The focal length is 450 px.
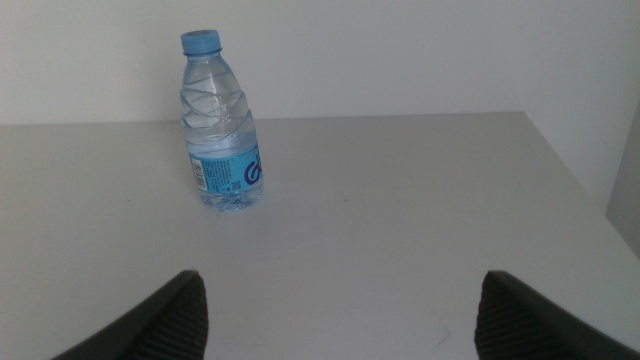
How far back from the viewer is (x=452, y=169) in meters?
0.49

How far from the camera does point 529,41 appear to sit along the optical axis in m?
0.56

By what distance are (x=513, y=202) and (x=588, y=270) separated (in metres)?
0.10

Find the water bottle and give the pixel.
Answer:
(222, 130)

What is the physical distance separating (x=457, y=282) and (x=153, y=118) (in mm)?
508

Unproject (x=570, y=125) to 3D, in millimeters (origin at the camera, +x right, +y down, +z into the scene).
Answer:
(344, -76, 608)

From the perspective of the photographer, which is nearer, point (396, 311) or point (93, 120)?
point (396, 311)

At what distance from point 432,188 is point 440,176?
3.0 centimetres

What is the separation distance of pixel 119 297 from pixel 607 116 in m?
0.61

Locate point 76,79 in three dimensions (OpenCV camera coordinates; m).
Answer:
(-0.336, -0.146, 0.644)

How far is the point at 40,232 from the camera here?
436 mm

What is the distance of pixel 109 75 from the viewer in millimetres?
637

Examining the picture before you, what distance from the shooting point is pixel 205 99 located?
377mm

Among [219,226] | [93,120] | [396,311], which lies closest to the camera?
[396,311]

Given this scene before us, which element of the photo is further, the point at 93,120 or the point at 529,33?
the point at 93,120

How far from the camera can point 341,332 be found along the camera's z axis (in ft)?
0.99

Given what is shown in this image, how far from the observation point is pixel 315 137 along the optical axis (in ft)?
1.98

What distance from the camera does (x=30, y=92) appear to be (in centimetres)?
66.1
